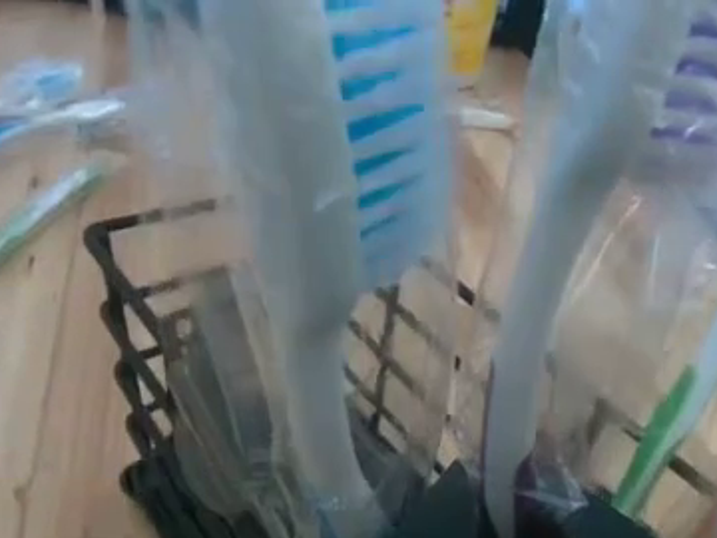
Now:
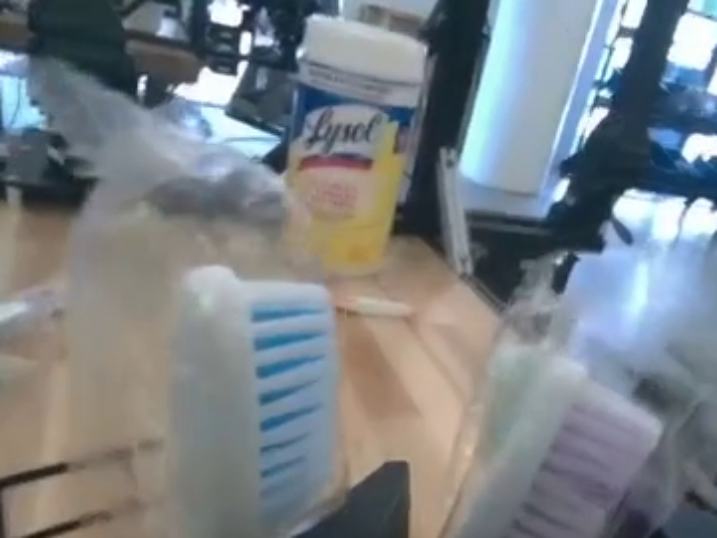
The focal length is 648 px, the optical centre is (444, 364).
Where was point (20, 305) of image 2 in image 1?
[113, 104]
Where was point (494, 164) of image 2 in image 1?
out of view
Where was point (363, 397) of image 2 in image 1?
[463, 206]
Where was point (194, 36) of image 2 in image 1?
out of view
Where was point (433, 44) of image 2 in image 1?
out of view
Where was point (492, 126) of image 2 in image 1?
out of view
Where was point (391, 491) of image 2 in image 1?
on the gripper
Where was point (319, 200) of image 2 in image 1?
out of view
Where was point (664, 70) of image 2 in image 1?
out of view
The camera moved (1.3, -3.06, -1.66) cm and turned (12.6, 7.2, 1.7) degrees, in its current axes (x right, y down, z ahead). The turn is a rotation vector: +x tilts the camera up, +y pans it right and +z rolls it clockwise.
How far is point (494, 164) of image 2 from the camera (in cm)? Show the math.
In image 1: out of view, so can't triangulate
Estimated depth ~ 455.5 cm
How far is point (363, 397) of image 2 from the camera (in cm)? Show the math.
In image 1: (463, 206)
Lens distortion: small
With the camera's turn undone = (463, 206) rotated by (-12.6, -7.2, -1.7) degrees = (379, 352)
Shift in y = 352 - 397 = -45 px
Pixels from centre = 352 - 364 = -12 px
Depth = (focal length * move down - pixels from centre * move ahead) / shift = (648 * (-3.06) - (-12) * (-1.66)) / (-45) = (-1982.88 - 19.92) / (-45) = -2002.8 / (-45) = 44.5 cm
